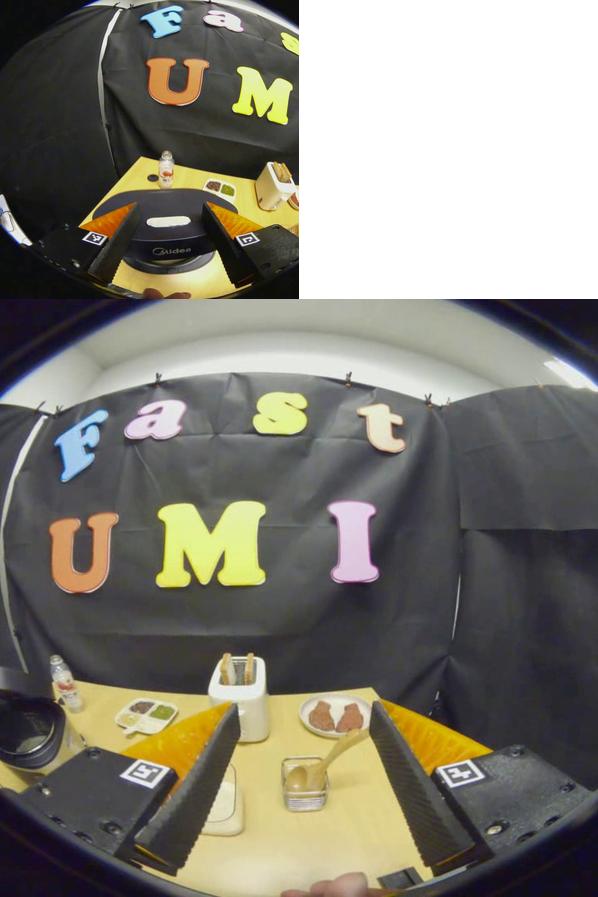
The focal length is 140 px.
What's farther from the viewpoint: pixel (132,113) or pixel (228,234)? Pixel (132,113).
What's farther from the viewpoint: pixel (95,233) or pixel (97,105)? Pixel (97,105).
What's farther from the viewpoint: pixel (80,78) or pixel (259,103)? Pixel (80,78).
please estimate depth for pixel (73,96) 21 inches.
